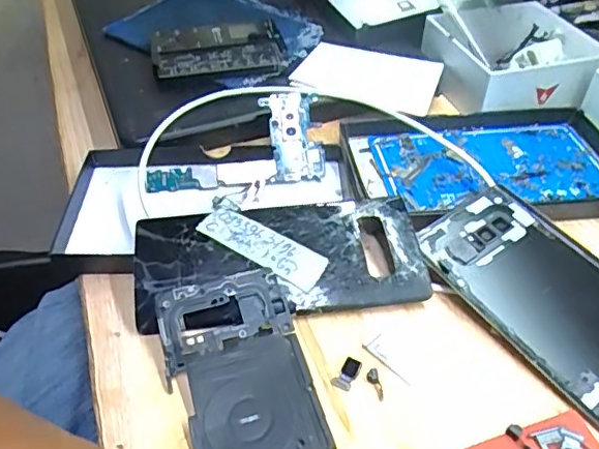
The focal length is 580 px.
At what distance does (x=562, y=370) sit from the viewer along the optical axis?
0.284 meters

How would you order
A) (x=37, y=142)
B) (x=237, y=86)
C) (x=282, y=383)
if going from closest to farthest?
(x=282, y=383) → (x=237, y=86) → (x=37, y=142)

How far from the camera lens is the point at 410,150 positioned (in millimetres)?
407

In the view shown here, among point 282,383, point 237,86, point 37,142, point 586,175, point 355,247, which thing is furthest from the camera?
point 37,142

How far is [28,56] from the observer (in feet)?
2.677

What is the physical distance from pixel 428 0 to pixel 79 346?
1.336 ft

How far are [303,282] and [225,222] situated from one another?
0.197ft

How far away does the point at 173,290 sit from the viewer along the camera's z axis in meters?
0.307

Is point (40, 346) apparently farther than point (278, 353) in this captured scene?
Yes

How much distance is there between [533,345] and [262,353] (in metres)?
0.132

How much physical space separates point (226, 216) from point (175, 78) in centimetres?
15.4

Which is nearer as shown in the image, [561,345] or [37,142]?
[561,345]

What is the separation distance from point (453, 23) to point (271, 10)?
0.165 m

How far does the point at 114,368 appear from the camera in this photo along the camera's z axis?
0.288 m

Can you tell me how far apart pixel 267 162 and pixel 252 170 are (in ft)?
0.036

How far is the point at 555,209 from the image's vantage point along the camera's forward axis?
362 millimetres

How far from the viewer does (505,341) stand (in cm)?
29.9

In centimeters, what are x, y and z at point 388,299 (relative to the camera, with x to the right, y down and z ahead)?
(4.7, 4.0, 31.2)

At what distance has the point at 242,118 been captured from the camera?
421 mm

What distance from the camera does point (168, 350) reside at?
0.288 m

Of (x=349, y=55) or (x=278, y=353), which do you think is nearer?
(x=278, y=353)

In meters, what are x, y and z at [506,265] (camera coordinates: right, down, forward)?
(0.111, 0.022, 0.321)

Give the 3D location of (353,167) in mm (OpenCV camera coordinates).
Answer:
(35, -38, 384)
